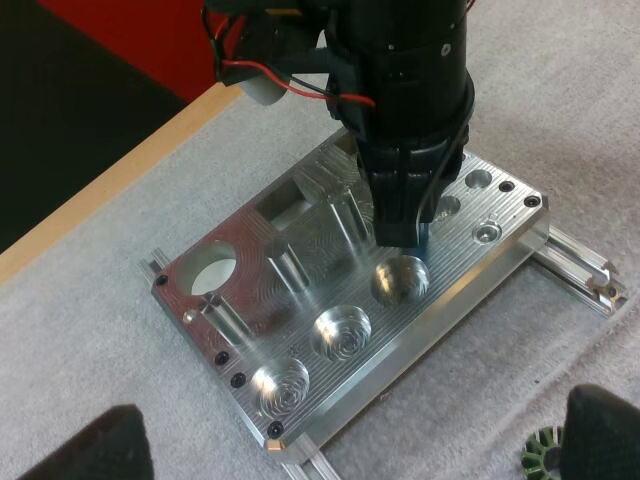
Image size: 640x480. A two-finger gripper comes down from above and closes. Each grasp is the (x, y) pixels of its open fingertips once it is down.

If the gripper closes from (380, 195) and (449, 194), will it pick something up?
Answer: No

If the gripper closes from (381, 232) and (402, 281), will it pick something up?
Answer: No

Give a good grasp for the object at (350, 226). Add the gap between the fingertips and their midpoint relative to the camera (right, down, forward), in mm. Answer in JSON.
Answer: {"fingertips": [[319, 220], [383, 226]], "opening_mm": 49, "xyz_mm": [13, -19, 429]}

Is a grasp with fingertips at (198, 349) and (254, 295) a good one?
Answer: Yes

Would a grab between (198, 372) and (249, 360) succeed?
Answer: No

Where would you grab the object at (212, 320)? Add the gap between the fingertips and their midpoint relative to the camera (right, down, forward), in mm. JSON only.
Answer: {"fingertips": [[204, 326], [253, 323]], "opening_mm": 36, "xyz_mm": [-69, 50, 406]}

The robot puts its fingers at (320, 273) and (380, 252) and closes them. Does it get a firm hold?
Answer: No

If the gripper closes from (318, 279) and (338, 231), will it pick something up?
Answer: No

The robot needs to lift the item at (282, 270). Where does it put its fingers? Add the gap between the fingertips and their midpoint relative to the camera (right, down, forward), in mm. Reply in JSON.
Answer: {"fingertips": [[267, 289], [316, 259]], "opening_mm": 39, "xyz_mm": [-28, 16, 417]}

